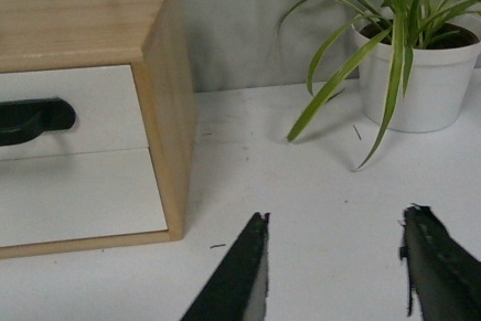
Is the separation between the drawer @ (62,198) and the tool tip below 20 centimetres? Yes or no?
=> no
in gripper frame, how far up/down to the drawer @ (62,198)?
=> 19.7 centimetres down
